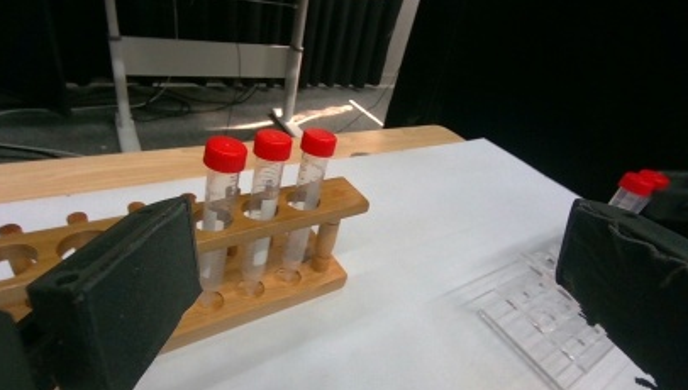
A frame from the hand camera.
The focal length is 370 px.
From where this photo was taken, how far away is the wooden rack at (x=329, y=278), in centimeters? I'd estimate 28.6 cm.
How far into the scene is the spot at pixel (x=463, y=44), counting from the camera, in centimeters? It's about 143.6 cm away.
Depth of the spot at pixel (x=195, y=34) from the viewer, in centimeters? 178.6 cm or so.
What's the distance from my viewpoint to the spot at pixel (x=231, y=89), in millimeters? The spot at pixel (x=231, y=89) sits about 2130 mm away.
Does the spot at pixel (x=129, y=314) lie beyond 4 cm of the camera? yes
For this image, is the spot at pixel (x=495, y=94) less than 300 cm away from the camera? yes
